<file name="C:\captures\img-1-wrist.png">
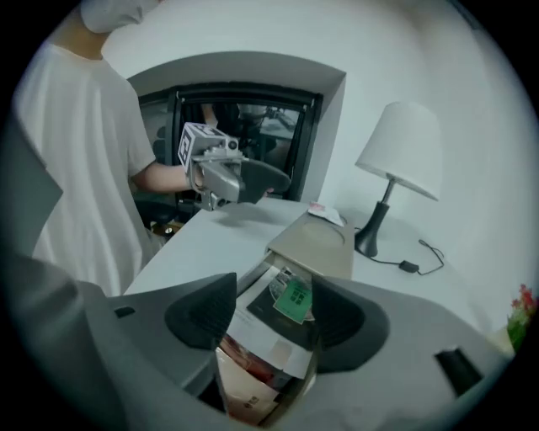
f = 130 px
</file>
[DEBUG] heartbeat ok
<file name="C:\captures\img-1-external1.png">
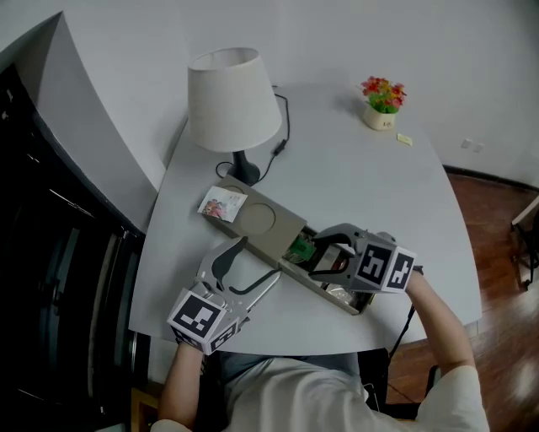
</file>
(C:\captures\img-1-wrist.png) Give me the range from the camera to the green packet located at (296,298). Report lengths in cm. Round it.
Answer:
14
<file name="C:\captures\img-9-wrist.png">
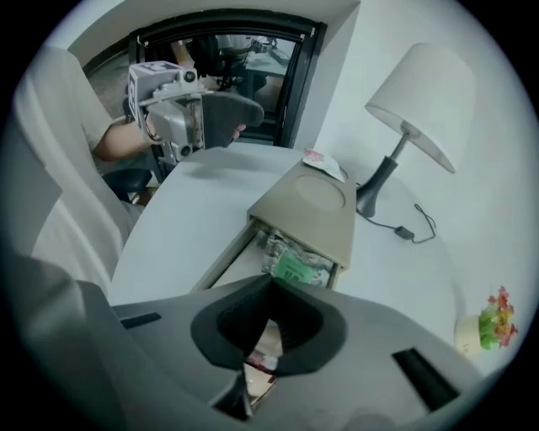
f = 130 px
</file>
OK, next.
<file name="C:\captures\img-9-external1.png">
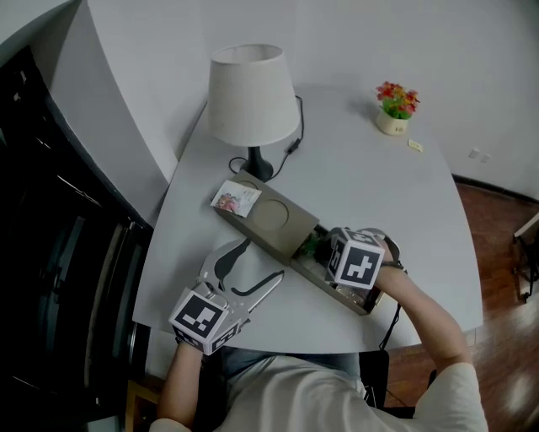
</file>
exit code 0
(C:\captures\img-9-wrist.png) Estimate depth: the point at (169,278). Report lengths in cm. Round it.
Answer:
12
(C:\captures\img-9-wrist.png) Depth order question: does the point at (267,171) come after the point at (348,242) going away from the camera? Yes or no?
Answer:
yes
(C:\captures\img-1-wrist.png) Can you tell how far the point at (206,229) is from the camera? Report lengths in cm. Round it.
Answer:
28
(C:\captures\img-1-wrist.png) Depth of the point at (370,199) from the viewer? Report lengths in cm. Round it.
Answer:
56
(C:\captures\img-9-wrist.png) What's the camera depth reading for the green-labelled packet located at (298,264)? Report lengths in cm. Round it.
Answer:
12
